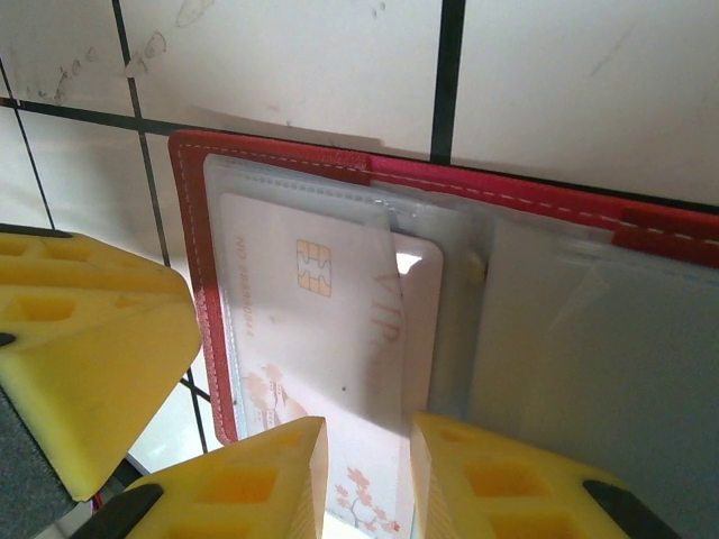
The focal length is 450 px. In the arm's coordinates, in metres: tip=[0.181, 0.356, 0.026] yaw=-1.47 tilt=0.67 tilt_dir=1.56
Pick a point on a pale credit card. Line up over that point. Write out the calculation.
Pale credit card: at (330, 298)
Where the gripper would land: (383, 424)
Gap right in the picture ≈ -0.012 m
Gap up in the picture ≈ 0.027 m
Picture right, in the arm's axes = (cos(yaw), sin(yaw)) = (cos(-1.47), sin(-1.47)) = (0.101, -0.995)
Picture up, in the arm's axes = (-sin(yaw), cos(yaw)) = (0.995, 0.101)
Move = gap right · picture right + gap up · picture up = -0.012 · (0.101, -0.995) + 0.027 · (0.995, 0.101) = (0.026, 0.015) m
New position = tip + move = (0.181, 0.356) + (0.026, 0.015) = (0.207, 0.371) m
Distance to move = √(0.026² + 0.015²) = 0.030 m
Lined up to begin with (within 0.02 m)? 0.030 ≥ 0.02, so no
